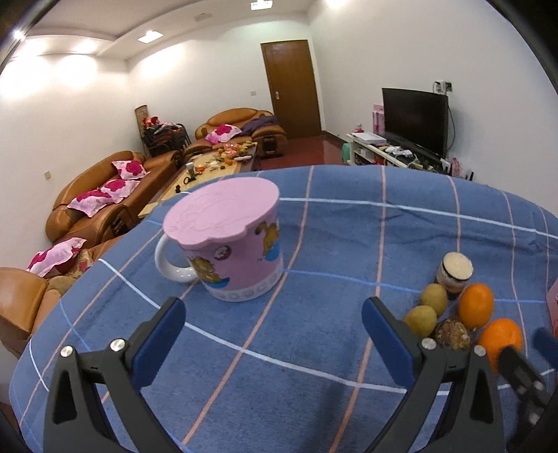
The distance between the lens and the spot at (x=357, y=301) is 0.16 m.
The spot at (x=172, y=100) lies at roughly 3.11 m from the camera.
Between the spot at (x=212, y=134) and the spot at (x=246, y=104), the one lying at greater depth is the spot at (x=246, y=104).
